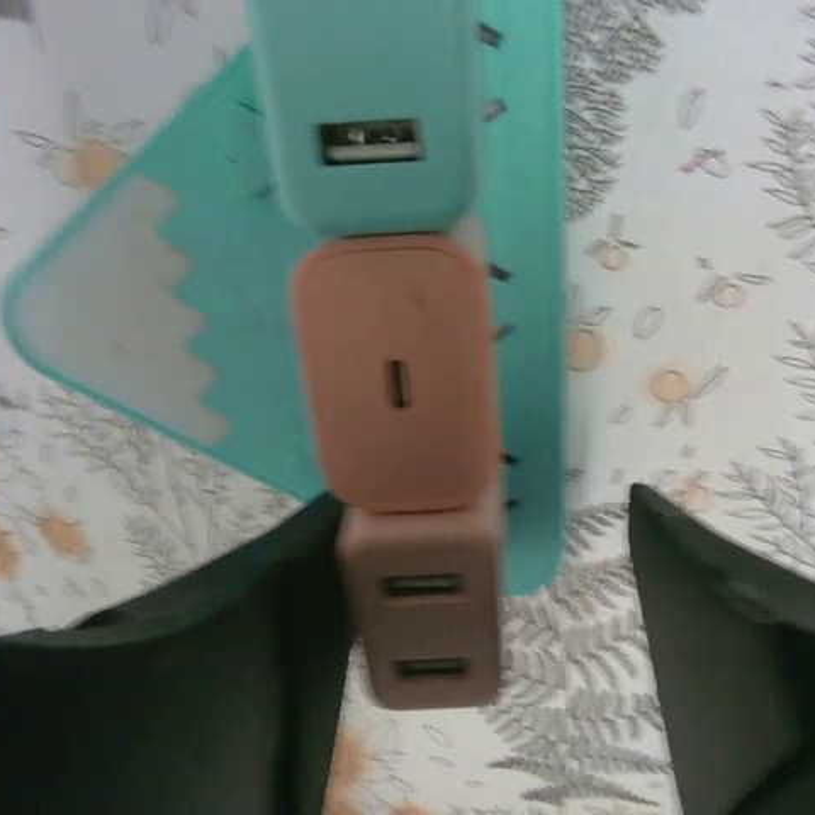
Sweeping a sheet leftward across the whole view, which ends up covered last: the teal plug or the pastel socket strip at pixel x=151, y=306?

the pastel socket strip

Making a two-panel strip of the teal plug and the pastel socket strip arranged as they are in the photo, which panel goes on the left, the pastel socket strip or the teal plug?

the pastel socket strip

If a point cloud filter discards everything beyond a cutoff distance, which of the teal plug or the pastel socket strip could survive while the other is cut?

the teal plug

